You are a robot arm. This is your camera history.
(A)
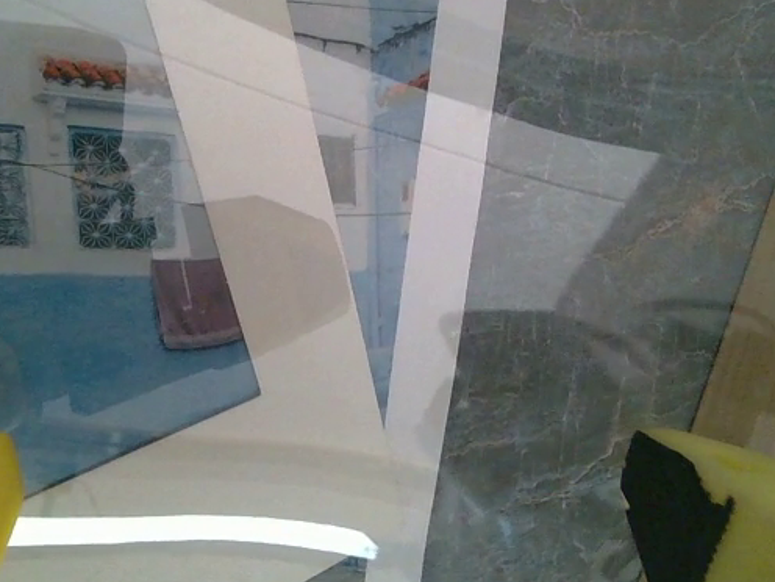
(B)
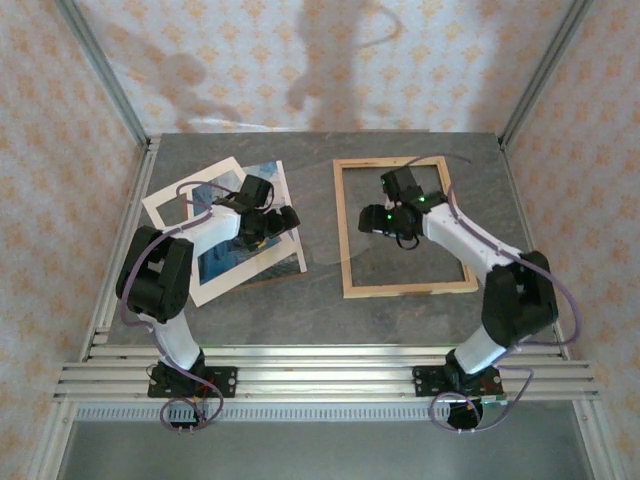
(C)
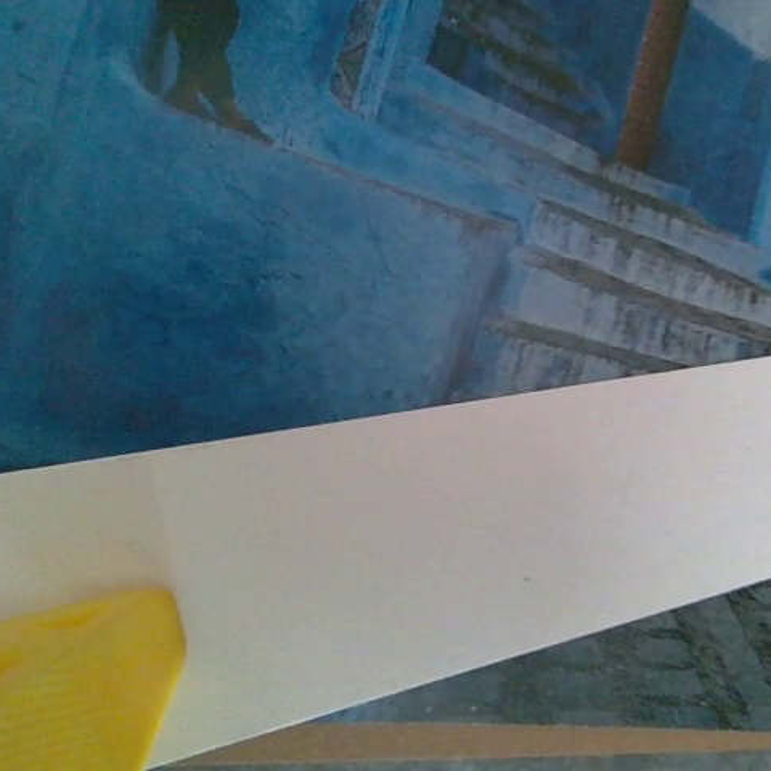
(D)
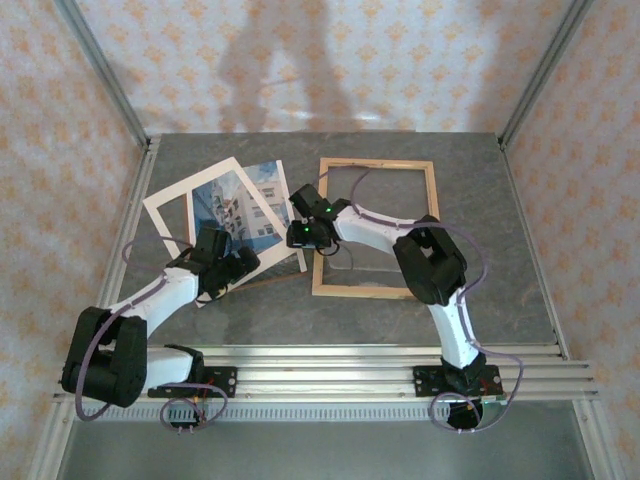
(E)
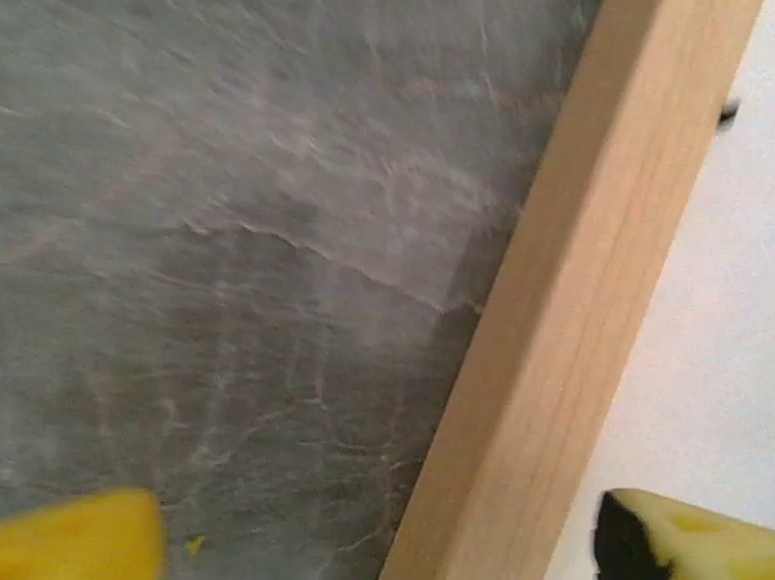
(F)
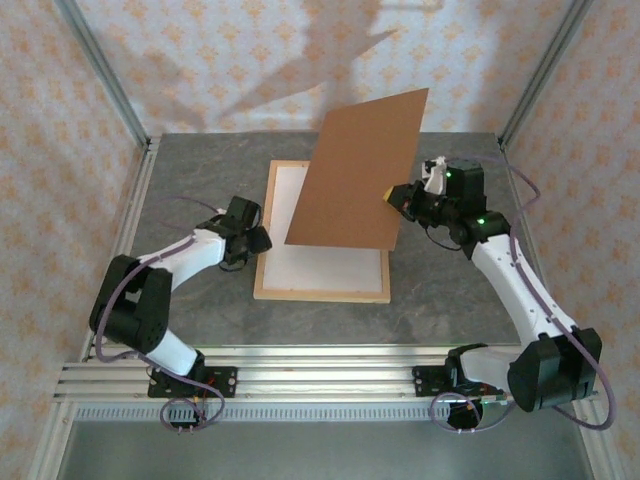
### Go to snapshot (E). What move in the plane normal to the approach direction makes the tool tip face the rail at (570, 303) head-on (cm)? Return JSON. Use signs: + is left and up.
{"left_cm": -3.3, "up_cm": 2.2}

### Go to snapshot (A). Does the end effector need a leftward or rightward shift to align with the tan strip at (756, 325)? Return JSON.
{"value": "right"}

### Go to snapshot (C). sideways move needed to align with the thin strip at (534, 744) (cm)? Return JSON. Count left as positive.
{"left_cm": -1.0}

